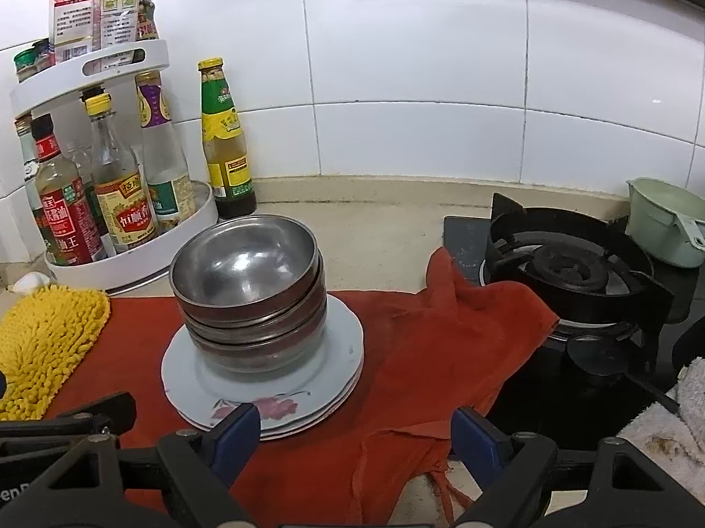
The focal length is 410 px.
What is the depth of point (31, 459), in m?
0.082
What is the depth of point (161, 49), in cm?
41.2
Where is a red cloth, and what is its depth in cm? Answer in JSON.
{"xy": [442, 348], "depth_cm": 33.6}
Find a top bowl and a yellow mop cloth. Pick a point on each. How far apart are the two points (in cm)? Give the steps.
Top bowl: pixel (249, 267), depth: about 31.6 cm
Yellow mop cloth: pixel (43, 336), depth: about 40.4 cm
Difference in the image plane: about 31.5 cm
Depth difference = 40.4 - 31.6 = 8.8 cm
Total distance = sqrt(difference in the image plane^2 + depth difference^2) = sqrt(31.5^2 + 8.8^2) = 32.7 cm
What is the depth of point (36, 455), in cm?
8.4
